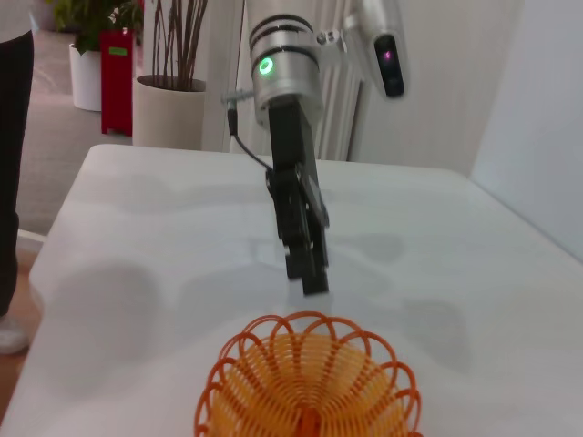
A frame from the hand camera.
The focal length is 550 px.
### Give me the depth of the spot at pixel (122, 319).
44.0 centimeters

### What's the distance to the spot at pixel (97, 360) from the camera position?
39.3 centimeters

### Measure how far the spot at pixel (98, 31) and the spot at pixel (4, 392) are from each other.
184.0 centimeters

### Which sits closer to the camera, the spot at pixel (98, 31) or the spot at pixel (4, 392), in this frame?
the spot at pixel (4, 392)

